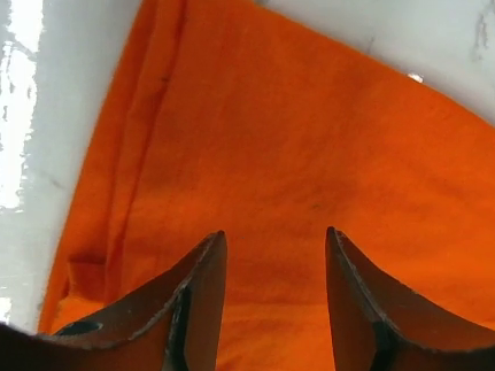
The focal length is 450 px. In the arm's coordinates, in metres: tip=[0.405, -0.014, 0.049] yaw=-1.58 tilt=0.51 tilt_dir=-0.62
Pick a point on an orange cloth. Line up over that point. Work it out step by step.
Orange cloth: pixel (245, 125)
Going straight down, the gripper lands at: (248, 196)
Error right in the picture ≈ 0.000 m
Error up in the picture ≈ 0.030 m
Picture right, in the arm's axes = (cos(yaw), sin(yaw)) = (cos(-1.58), sin(-1.58)) = (-0.009, -1.000)
Picture up, in the arm's axes = (-sin(yaw), cos(yaw)) = (1.000, -0.009)
Move = error right · picture right + error up · picture up = 0.000 · (-0.009, -1.000) + 0.030 · (1.000, -0.009) = (0.030, 0.000) m
Target = tip + move = (0.405, -0.014) + (0.030, 0.000) = (0.435, -0.014) m
Length of the move = √(0.030² + 0.000²) = 0.030 m
Lined up before moving (within 0.02 m)? 0.030 ≥ 0.02, so no
